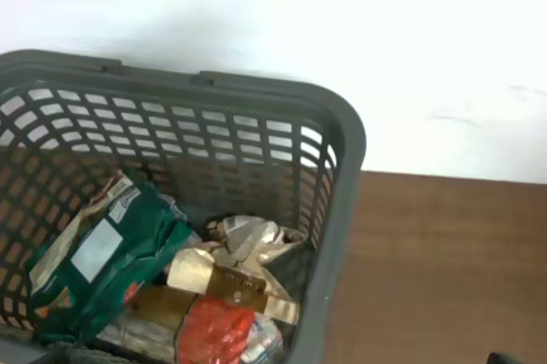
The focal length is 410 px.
<question>how big is the glossy dark green packet lengthwise</question>
<answer>It's 20.2 centimetres long.</answer>
<question>How far from the camera would you say the glossy dark green packet is?</question>
<answer>Around 43.8 centimetres.</answer>
